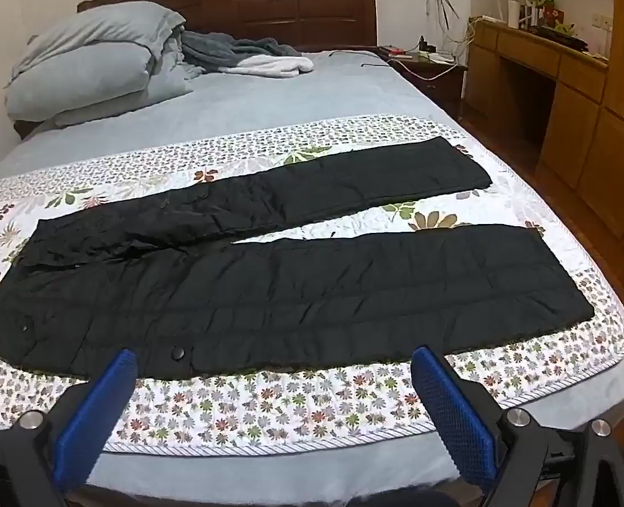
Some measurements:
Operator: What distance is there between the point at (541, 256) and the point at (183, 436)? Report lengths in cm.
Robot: Best guess: 56 cm.
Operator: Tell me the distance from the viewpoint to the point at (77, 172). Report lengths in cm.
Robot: The depth is 79 cm.
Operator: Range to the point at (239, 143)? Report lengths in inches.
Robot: I'd estimate 33 in.
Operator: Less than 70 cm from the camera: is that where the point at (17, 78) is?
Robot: No
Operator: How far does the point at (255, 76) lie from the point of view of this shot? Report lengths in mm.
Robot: That's 1316 mm.
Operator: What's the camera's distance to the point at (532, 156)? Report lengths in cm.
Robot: I'd estimate 182 cm.
